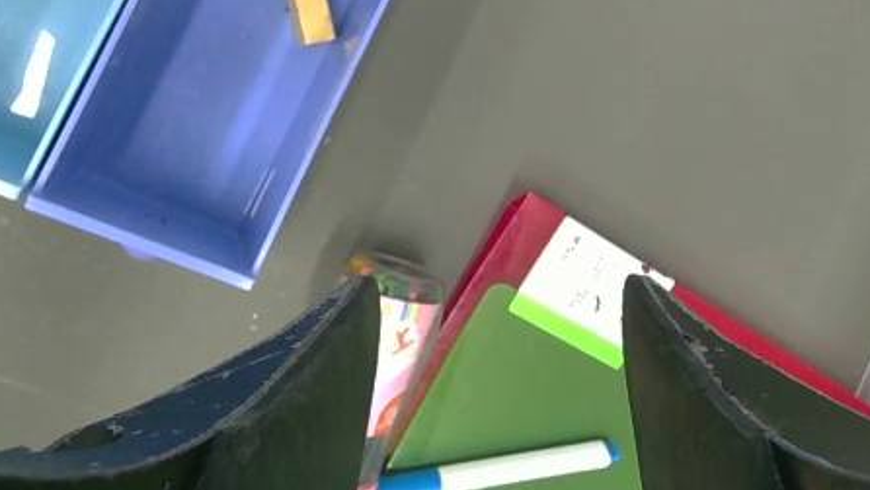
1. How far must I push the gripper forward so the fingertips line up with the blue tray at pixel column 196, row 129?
14.2 cm.
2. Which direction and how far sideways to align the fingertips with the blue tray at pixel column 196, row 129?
Left 13.0 cm.
